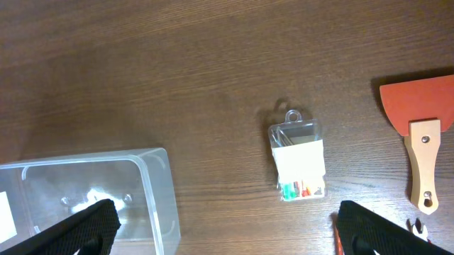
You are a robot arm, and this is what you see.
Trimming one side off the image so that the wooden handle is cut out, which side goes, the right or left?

right

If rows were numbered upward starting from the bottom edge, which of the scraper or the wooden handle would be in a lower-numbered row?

the wooden handle

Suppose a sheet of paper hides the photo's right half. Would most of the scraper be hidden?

yes

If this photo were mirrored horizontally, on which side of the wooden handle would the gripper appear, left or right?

right

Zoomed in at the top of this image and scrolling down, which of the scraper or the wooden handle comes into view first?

the scraper

